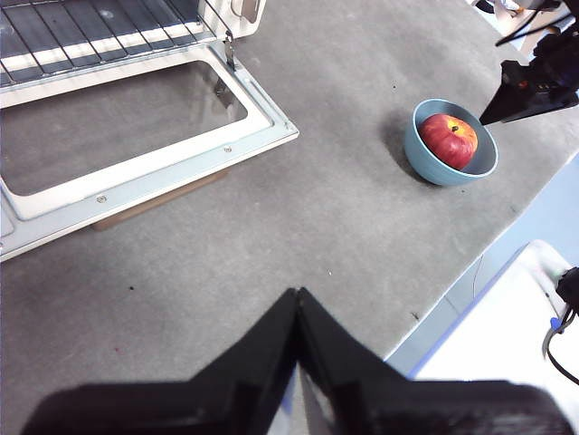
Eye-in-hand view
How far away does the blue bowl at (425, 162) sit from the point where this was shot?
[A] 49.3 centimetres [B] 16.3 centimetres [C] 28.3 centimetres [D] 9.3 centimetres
A
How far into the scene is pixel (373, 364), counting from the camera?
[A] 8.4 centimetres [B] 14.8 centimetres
A
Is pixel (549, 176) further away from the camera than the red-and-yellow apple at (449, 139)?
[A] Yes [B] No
A
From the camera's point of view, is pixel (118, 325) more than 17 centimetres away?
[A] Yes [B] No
A
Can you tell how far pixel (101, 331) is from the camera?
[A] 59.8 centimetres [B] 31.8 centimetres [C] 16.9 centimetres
B
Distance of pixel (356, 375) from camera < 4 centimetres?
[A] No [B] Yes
A
